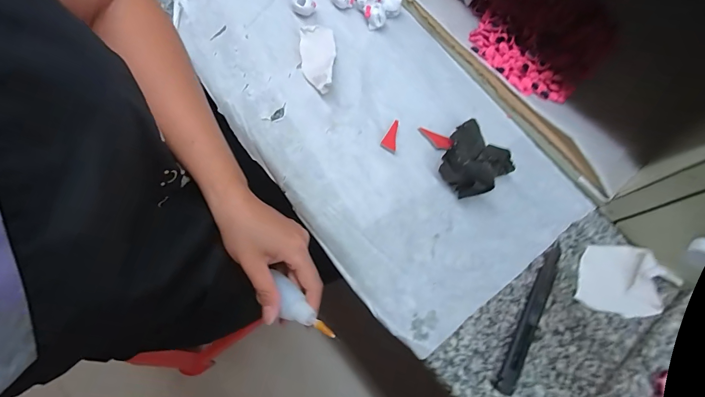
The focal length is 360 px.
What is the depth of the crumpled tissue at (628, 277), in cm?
33.0
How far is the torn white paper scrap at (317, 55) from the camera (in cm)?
37.4
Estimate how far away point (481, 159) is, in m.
0.328
